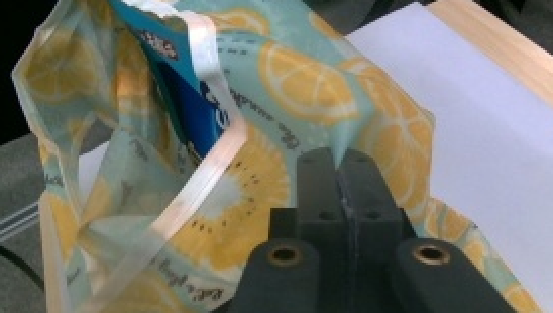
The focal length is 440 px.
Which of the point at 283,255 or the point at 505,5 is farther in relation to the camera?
the point at 505,5

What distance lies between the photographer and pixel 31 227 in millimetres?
1353

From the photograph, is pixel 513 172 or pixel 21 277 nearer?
pixel 513 172

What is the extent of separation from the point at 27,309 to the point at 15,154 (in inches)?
24.10

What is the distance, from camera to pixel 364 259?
82 mm

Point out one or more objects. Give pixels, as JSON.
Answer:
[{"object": "pale strap", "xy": [196, 182]}]

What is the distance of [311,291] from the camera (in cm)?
6.1

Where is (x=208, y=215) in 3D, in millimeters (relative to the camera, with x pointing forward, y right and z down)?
(118, -18, 16)

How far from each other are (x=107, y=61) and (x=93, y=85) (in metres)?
0.014

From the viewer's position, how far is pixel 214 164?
0.116 metres

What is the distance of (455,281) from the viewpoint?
6.4cm

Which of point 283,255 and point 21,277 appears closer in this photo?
point 283,255

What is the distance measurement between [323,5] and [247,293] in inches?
70.66

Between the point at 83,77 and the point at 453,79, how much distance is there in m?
0.384

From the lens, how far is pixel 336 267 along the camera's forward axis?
0.082m

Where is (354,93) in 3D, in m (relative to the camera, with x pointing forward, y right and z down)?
(0.128, 0.023, -0.018)

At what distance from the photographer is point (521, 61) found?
18.77 inches

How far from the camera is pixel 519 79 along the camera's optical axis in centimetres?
45.8
